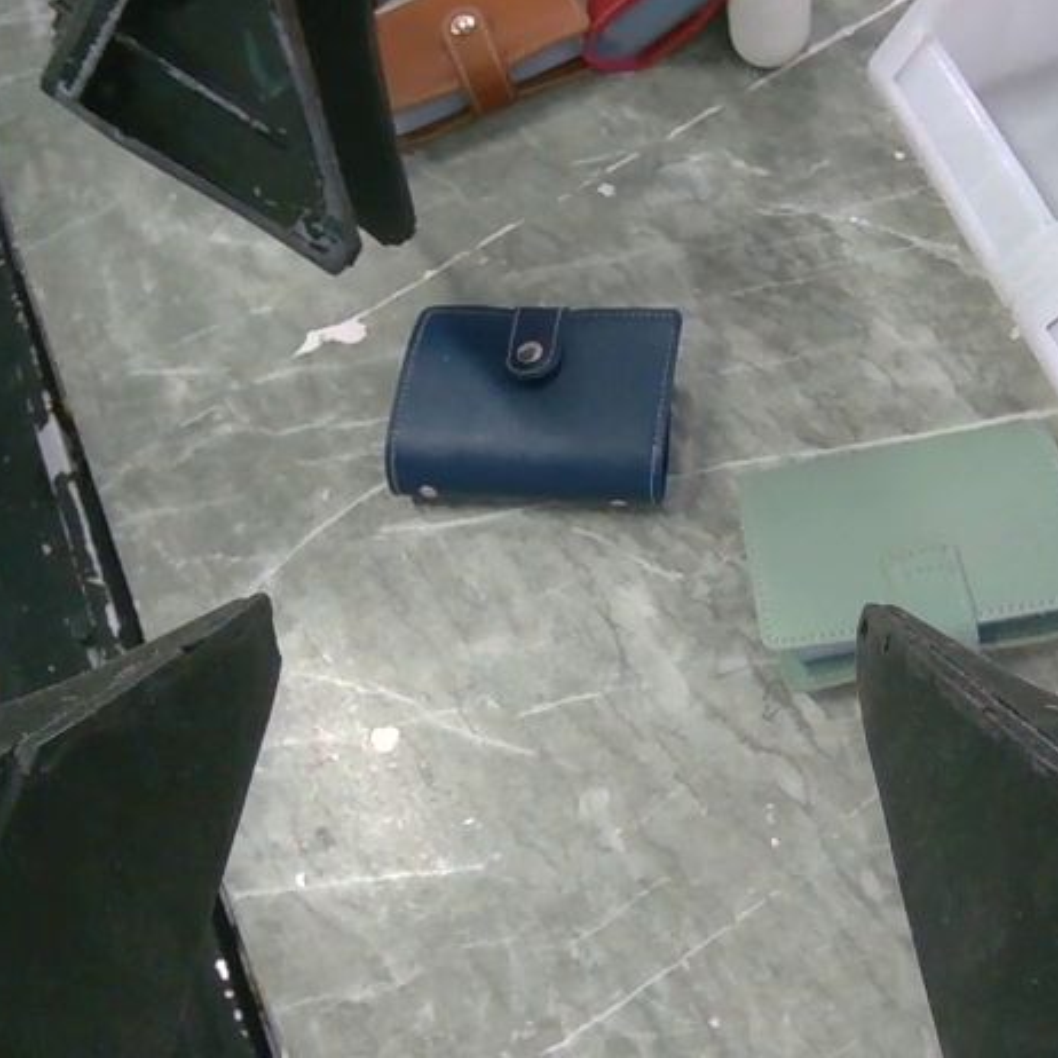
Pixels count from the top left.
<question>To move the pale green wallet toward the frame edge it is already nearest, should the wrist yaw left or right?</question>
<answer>Left</answer>
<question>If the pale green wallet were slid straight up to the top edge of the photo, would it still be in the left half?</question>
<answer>No</answer>
